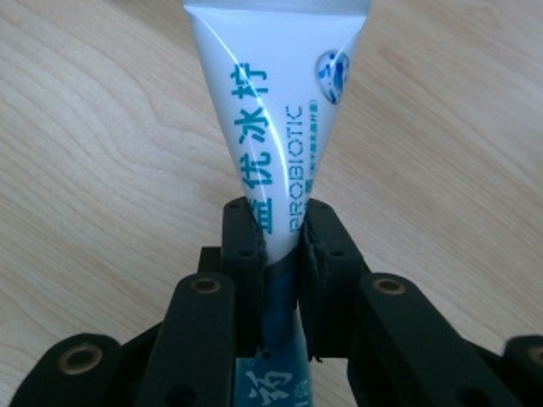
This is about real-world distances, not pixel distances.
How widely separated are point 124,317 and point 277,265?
0.109m

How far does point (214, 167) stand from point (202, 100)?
36 millimetres

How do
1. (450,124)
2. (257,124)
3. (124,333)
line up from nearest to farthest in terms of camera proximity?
1. (257,124)
2. (124,333)
3. (450,124)

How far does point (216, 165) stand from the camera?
184 mm

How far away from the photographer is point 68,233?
0.547ft

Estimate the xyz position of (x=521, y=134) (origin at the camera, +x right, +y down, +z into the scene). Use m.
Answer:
(0.138, -0.038, 0.215)

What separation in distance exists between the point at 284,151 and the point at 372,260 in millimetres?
127

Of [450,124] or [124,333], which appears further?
[450,124]

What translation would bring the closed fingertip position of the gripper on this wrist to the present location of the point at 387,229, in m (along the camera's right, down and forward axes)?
(0.059, 0.007, 0.080)

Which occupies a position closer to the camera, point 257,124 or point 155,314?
point 257,124

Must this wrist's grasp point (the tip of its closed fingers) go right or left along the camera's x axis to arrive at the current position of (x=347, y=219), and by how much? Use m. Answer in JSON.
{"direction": "right", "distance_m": 0.038}

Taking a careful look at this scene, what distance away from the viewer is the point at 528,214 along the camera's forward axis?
0.207 m

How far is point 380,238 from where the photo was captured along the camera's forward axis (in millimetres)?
192

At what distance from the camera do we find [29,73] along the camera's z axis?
6.91 inches

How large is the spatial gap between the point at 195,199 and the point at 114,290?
0.188 feet

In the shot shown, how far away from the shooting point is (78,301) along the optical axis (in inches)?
6.41

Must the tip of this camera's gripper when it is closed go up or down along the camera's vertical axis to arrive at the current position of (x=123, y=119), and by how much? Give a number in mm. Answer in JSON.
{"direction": "up", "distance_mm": 49}

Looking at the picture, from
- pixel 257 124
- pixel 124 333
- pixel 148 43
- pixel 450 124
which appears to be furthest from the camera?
pixel 450 124

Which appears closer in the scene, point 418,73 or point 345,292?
point 345,292

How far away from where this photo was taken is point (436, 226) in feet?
0.649

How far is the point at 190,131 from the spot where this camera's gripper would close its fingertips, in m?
0.093

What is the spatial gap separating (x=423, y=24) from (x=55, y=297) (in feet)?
0.794

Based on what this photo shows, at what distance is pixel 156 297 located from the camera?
0.555 feet

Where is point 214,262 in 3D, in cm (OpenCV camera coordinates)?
(-1.3, 1.4, 8.4)

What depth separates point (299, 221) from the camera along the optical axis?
0.286 feet

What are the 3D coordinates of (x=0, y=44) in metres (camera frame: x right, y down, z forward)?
(-0.137, -0.081, 0.175)

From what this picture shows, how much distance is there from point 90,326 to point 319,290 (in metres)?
0.131
